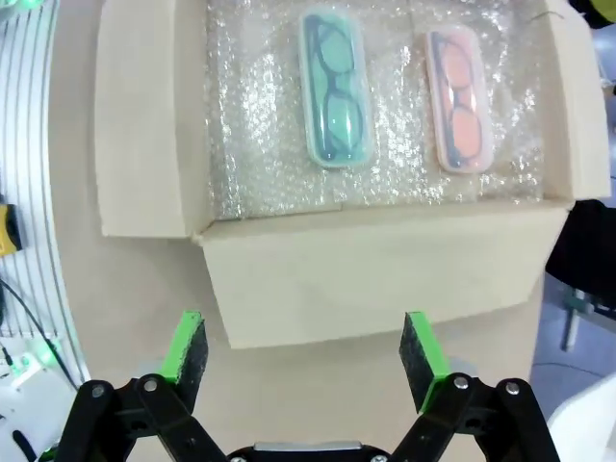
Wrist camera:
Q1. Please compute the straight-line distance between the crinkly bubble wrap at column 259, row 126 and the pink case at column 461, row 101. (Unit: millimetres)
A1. 205 mm.

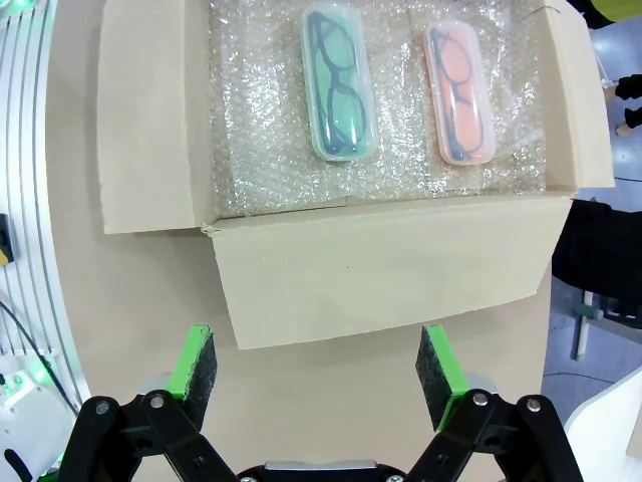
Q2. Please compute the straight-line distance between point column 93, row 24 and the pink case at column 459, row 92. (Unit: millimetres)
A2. 408 mm.

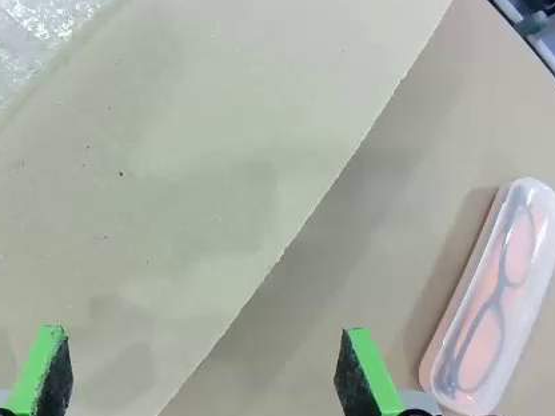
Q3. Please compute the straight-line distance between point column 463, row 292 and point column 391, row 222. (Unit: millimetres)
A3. 71 mm.

